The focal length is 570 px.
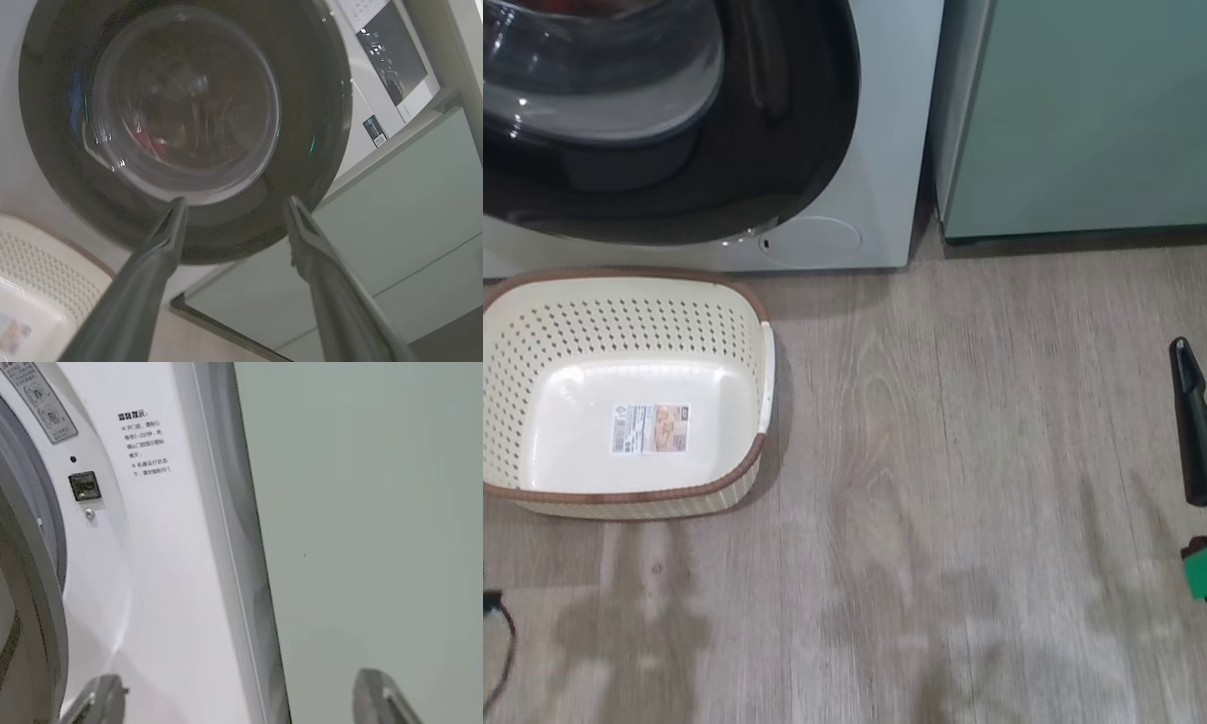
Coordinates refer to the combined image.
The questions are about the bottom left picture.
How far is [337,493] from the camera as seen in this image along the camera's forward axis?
0.428 metres

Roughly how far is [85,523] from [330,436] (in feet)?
0.703

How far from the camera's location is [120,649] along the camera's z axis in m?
0.508

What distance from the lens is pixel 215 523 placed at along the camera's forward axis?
45.0cm

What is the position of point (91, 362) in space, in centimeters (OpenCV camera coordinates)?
(-10.4, -12.4, 40.5)

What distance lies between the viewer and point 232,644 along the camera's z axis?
0.490 meters

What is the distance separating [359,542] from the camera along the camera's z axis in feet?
1.446

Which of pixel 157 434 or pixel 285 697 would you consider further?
pixel 285 697

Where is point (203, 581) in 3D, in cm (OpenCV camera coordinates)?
(-3.1, 3.2, 46.5)

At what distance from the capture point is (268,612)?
0.514m

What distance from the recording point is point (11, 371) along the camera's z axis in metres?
0.434

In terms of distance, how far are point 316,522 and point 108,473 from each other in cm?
16.7

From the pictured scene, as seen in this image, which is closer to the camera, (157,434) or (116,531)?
(157,434)

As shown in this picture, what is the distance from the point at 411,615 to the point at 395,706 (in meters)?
0.391

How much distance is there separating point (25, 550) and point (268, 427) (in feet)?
0.615

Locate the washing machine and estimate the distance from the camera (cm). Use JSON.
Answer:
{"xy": [178, 643], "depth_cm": 49.5}

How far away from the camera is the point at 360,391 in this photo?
0.397 m

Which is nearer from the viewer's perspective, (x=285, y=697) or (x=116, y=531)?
(x=116, y=531)
